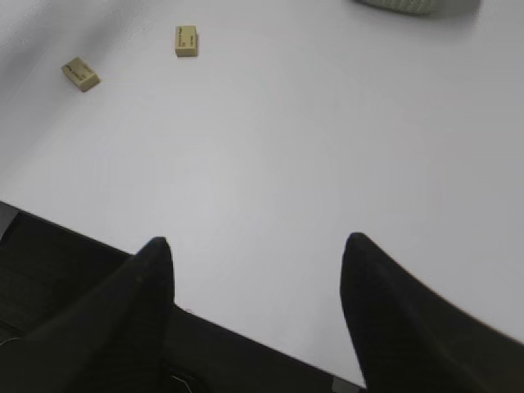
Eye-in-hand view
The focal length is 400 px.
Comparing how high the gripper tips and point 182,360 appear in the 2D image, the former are higher.
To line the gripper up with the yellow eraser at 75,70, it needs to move 17.7cm left.
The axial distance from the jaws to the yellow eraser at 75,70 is 31.8cm.
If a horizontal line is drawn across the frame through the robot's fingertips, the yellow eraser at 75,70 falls above it.
